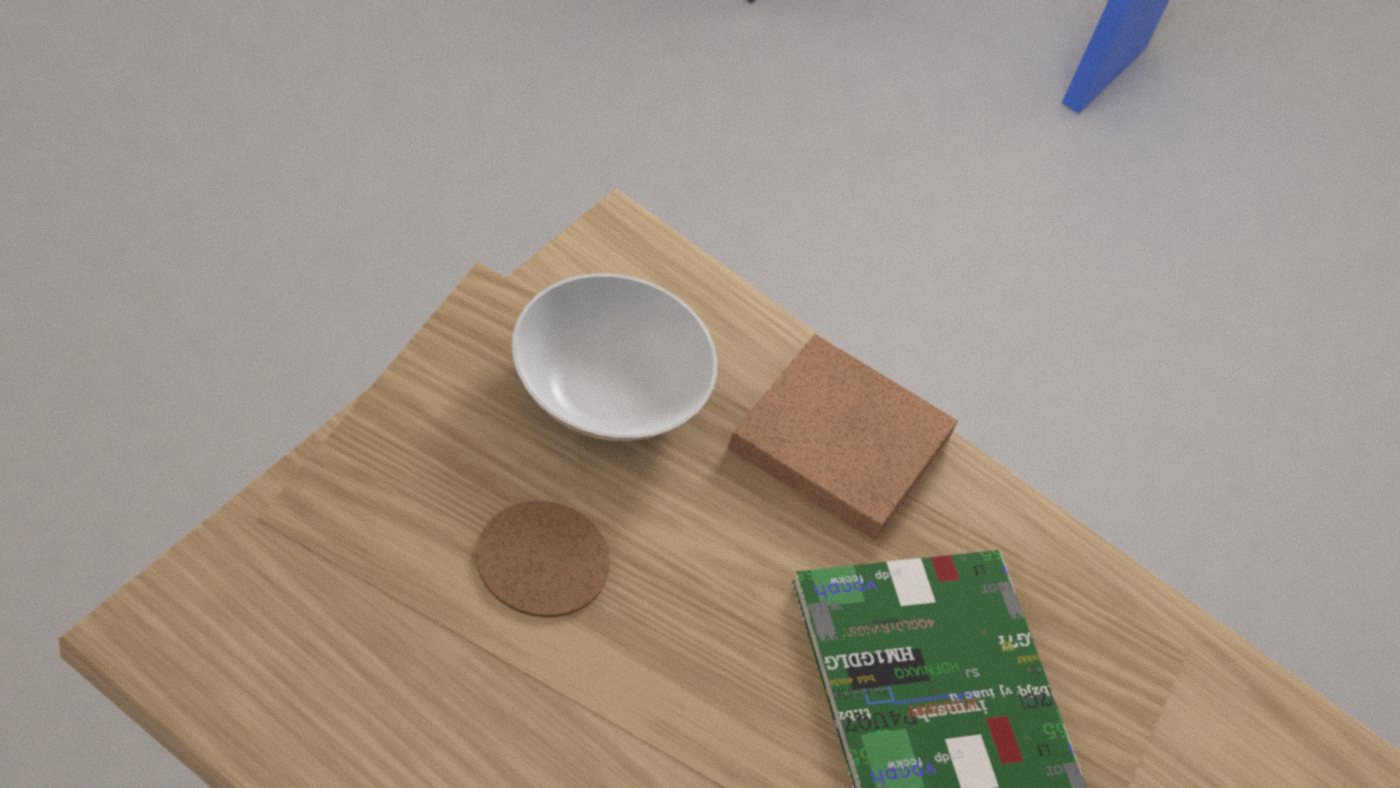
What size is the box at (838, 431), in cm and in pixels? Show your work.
Physical span ≈ 13.3 cm
Edge pixels: (769, 388), (917, 481)
Span in the image = sqrt((917 - 769)^2 + (481 - 388)^2) = 175 px
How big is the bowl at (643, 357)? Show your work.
Physical span ≈ 15.3 cm
Edge pixels: (513, 357), (716, 357)
Span in the image = 716 - 513 = 203 px
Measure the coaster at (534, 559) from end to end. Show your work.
Physical span ≈ 9.5 cm
Edge pixels: (476, 559), (609, 559)
Span in the image = 609 - 476 = 133 px
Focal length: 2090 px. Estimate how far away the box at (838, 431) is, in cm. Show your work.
Distance from the camera = focal length * physical span / span in the image = 2090 * 13.3 / 175 = 158.8 cm
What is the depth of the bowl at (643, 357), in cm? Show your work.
Distance from the camera = focal length * physical span / span in the image = 2090 * 15.3 / 203 = 157.5 cm
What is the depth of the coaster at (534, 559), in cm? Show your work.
Distance from the camera = focal length * physical span / span in the image = 2090 * 9.5 / 133 = 149.3 cm
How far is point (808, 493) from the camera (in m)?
1.56
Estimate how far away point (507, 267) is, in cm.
281.7
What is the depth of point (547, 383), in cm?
157.2
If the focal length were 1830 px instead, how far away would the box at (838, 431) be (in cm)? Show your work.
Distance from the camera = focal length * physical span / span in the image = 1830 * 13.3 / 175 = 139.1 cm
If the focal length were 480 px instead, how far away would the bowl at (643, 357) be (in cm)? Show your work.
Distance from the camera = focal length * physical span / span in the image = 480 * 15.3 / 203 = 36.2 cm
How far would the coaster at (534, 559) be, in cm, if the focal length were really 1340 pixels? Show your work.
Distance from the camera = focal length * physical span / span in the image = 1340 * 9.5 / 133 = 95.7 cm
